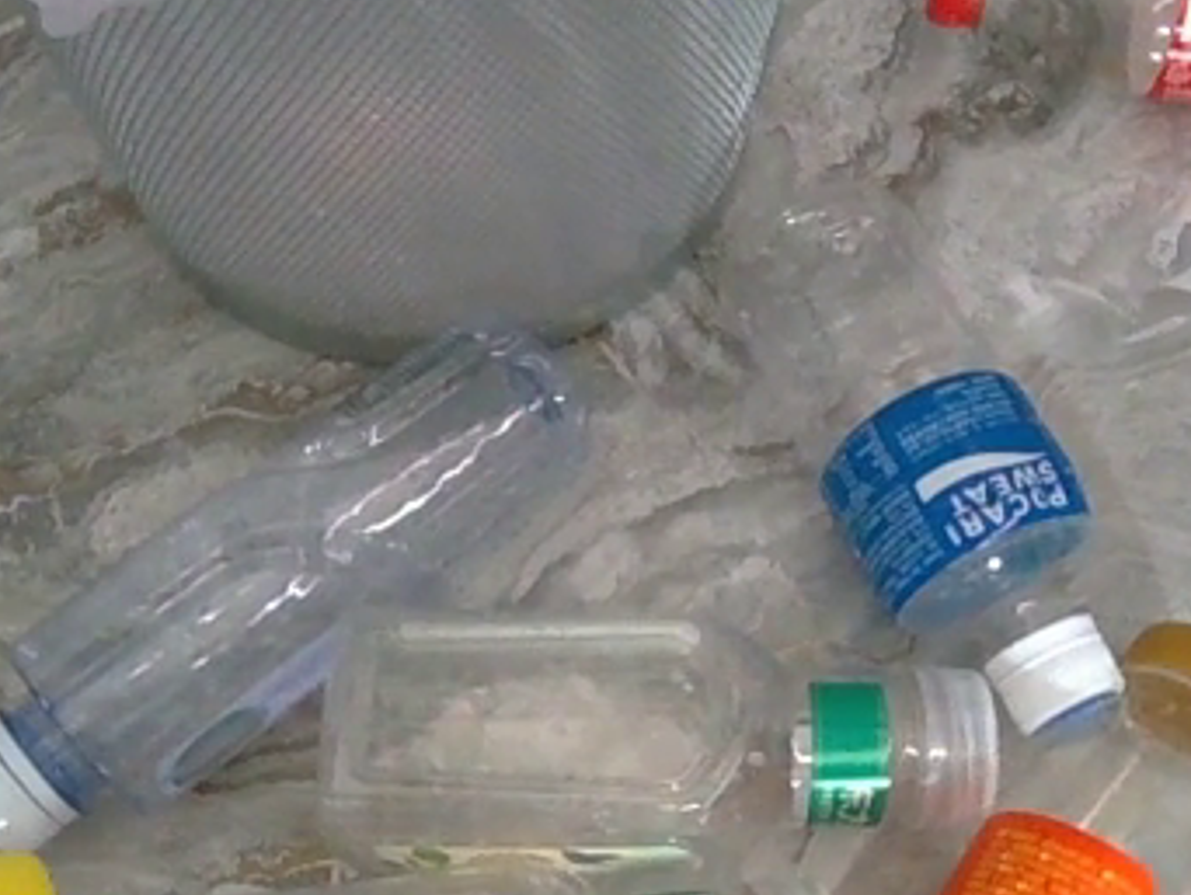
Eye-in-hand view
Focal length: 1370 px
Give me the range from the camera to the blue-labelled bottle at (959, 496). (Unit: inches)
~13.6 in
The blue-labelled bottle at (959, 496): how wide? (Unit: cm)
~6.2 cm
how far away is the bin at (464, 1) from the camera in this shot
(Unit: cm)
~29.6 cm
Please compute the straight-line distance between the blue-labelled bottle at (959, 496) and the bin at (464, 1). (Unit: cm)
~16.7 cm
